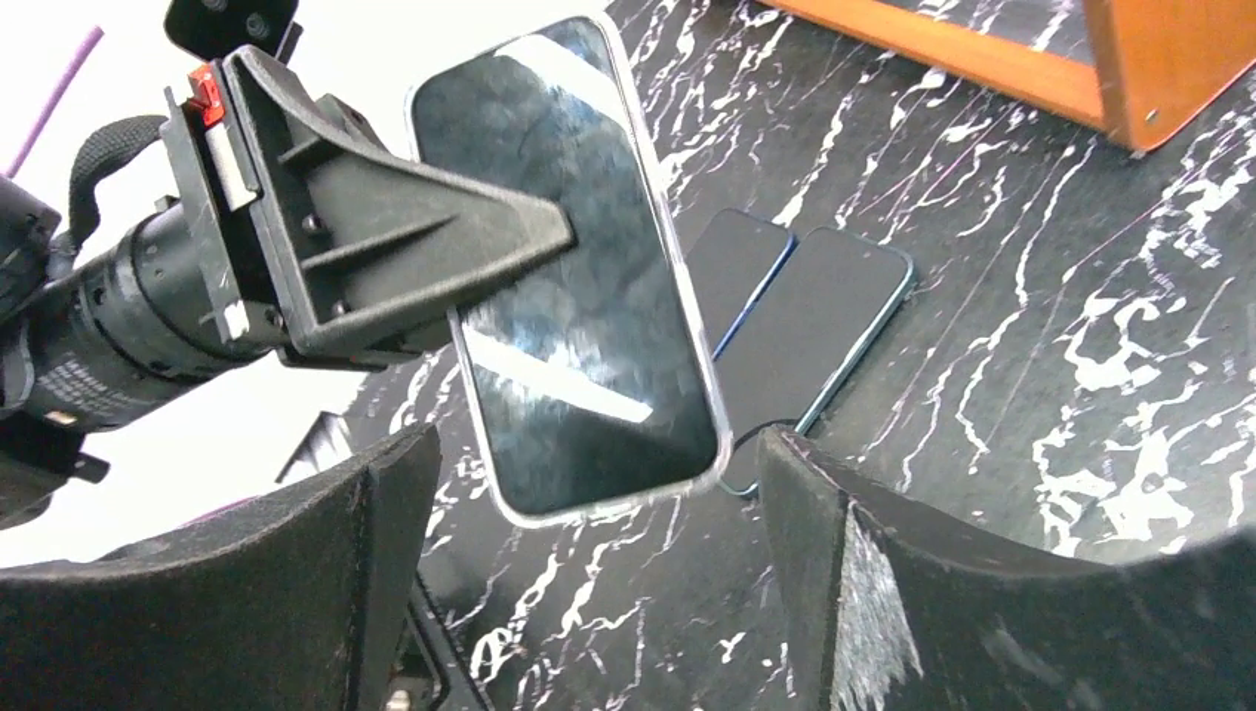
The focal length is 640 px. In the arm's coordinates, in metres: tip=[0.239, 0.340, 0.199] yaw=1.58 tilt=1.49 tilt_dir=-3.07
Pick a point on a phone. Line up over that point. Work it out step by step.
Phone: pixel (599, 418)
Spot straight below the gripper: (696, 491)
Gap right in the picture ≈ -0.019 m
Gap up in the picture ≈ 0.021 m
Picture right, in the arm's axes = (cos(yaw), sin(yaw)) = (cos(1.58), sin(1.58)) = (-0.009, 1.000)
Picture up, in the arm's axes = (-sin(yaw), cos(yaw)) = (-1.000, -0.009)
Move = gap right × picture right + gap up × picture up = -0.019 × (-0.009, 1.000) + 0.021 × (-1.000, -0.009) = (-0.021, -0.019) m
New position = tip + move = (0.239, 0.340) + (-0.021, -0.019) = (0.218, 0.321) m
Distance to move = √((-0.021)² + (-0.019)²) = 0.028 m
Lined up to begin with (within 0.02 m)? 0.028 ≥ 0.02, so no
